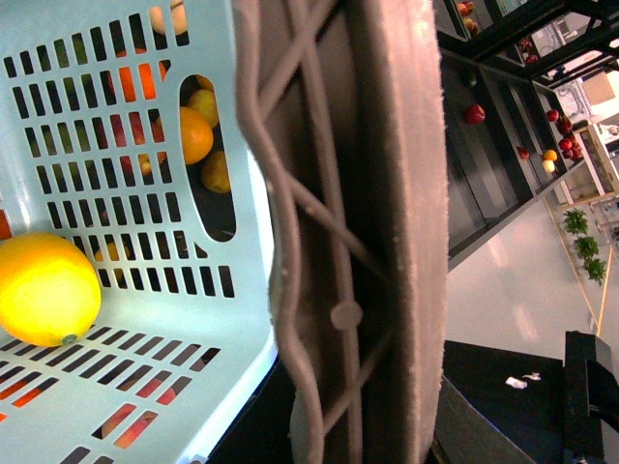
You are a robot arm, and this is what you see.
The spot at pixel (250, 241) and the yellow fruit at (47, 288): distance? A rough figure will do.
The Euclidean distance from the spot at pixel (250, 241) to the yellow fruit at (47, 288) measures 5 inches.

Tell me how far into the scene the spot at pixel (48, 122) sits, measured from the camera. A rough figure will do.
The image puts the spot at pixel (48, 122) at a depth of 10 inches.

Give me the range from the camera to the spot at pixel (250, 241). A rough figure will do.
Relative to the camera, the spot at pixel (250, 241) sits at a depth of 9 inches.

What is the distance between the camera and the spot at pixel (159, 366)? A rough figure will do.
The camera sees the spot at pixel (159, 366) at a depth of 10 inches.

